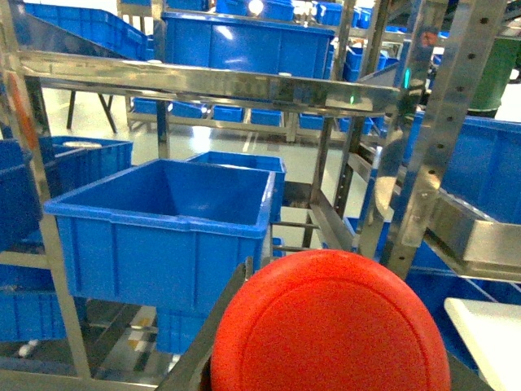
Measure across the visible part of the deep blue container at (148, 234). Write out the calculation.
Physical size ≈ 31.9 cm
Endpoints: (58, 224), (261, 247)
Apparent size = √((261 - 58)² + (247 - 224)²) = 204 px
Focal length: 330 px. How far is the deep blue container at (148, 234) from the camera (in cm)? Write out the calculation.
Distance from the camera = focal length × physical size / apparent size = 330 × 31.9 / 204 = 51.6 cm
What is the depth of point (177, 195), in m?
0.972
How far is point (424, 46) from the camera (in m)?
0.500
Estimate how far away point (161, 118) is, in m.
1.280
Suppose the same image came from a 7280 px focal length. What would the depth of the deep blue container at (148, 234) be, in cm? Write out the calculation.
Distance from the camera = focal length × physical size / apparent size = 7280 × 31.9 / 204 = 1138.4 cm
